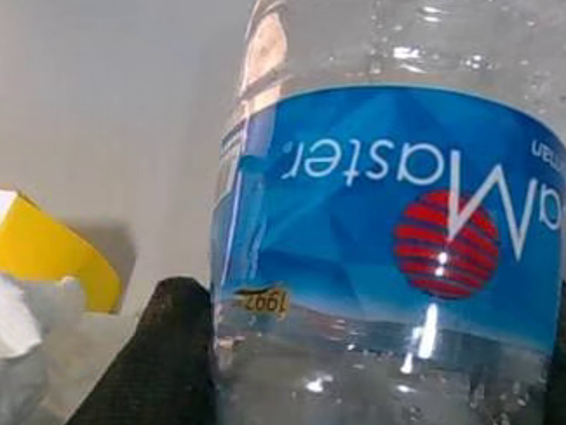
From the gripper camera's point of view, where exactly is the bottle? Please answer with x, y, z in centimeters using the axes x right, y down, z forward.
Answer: (1.0, -1.2, 7.2)
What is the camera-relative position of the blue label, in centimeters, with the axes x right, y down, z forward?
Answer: (0.8, -0.6, 7.1)
